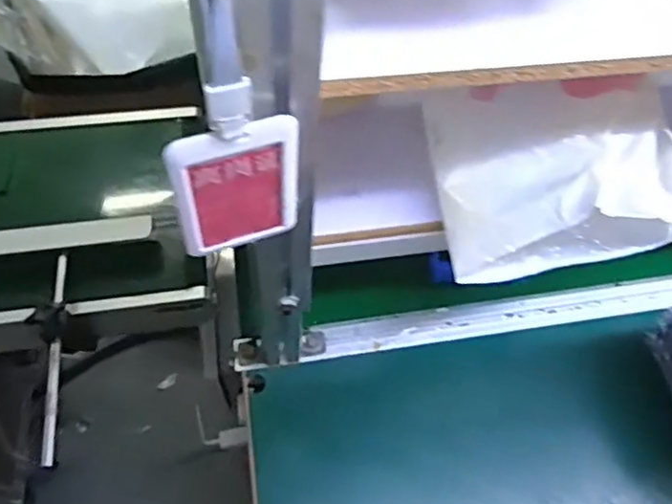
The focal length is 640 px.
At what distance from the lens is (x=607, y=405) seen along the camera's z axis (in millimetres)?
807

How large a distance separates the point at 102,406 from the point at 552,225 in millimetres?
1163

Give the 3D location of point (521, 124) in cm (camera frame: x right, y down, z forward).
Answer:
(16.8, -11.6, 56.2)

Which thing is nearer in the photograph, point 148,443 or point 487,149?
point 487,149

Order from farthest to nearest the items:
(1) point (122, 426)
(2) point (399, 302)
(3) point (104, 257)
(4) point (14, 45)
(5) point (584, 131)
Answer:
(1) point (122, 426) > (4) point (14, 45) > (2) point (399, 302) > (3) point (104, 257) > (5) point (584, 131)

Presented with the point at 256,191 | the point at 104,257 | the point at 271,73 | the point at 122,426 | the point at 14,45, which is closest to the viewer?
the point at 271,73

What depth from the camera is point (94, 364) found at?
141.3 centimetres

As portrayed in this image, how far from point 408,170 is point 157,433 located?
1.034 m

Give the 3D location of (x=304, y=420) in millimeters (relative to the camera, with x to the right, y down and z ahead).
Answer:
(-41, 229, 917)

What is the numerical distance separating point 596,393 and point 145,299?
563mm

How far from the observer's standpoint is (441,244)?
61.4cm

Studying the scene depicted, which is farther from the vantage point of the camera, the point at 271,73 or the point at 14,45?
the point at 14,45

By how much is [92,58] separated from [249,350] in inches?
31.60

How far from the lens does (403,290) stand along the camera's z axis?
2.757 ft

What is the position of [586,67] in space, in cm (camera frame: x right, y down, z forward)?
(16.2, -11.9, 39.7)

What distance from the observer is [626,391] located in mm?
801

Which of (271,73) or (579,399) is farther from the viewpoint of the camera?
(579,399)

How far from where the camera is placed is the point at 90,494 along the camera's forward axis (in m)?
1.403

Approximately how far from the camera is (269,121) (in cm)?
32.6

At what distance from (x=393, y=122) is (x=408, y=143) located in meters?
0.028

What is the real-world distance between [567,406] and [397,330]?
0.239 metres

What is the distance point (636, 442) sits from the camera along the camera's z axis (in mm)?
784

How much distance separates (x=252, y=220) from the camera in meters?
0.395
